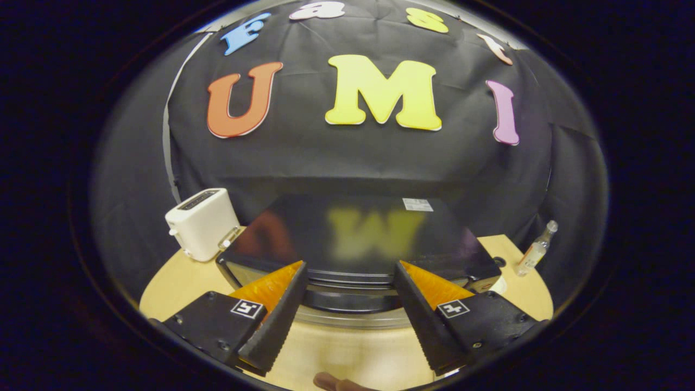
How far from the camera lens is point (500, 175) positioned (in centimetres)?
47.2

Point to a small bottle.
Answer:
(537, 250)

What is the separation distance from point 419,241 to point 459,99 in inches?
21.41

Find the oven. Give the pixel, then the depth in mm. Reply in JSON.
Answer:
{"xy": [358, 239], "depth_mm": 198}

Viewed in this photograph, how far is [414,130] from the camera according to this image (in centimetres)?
45.0

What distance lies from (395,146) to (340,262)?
1.365 feet

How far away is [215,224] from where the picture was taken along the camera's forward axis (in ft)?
1.251

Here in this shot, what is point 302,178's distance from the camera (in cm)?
50.4

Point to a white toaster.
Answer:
(202, 222)

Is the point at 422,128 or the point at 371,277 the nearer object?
the point at 371,277

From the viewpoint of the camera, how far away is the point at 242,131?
1.442 ft

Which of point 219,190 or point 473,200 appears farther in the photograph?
point 473,200

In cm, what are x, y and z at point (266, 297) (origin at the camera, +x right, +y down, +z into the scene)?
(-5.3, 7.0, 8.1)

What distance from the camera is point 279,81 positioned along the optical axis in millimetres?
386

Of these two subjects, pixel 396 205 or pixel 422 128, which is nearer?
pixel 396 205

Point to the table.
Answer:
(179, 282)

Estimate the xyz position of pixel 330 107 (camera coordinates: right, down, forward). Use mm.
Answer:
(-63, -298, 432)

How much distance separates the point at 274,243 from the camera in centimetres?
18.2

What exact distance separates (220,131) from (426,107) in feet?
2.238

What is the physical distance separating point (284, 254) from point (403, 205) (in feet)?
0.673

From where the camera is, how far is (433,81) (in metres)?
0.384
